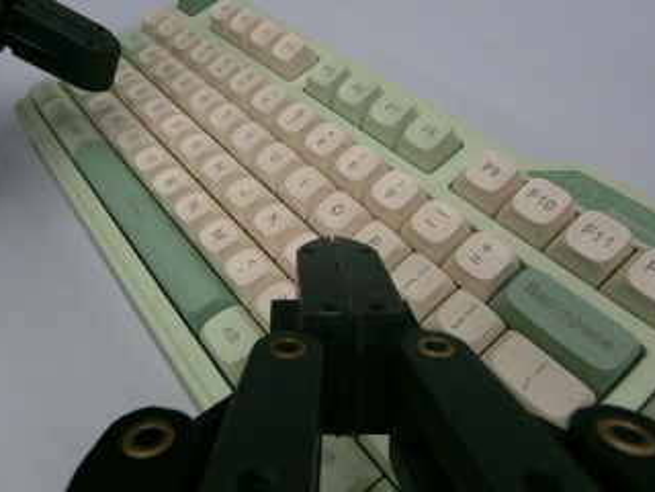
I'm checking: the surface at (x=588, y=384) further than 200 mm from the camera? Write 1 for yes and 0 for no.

0

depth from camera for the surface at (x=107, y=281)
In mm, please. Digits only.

190

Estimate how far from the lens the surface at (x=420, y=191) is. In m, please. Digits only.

0.158

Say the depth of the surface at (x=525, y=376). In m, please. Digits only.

0.124

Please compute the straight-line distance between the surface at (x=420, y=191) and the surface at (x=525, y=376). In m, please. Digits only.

0.067

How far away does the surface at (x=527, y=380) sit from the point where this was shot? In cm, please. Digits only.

12.3

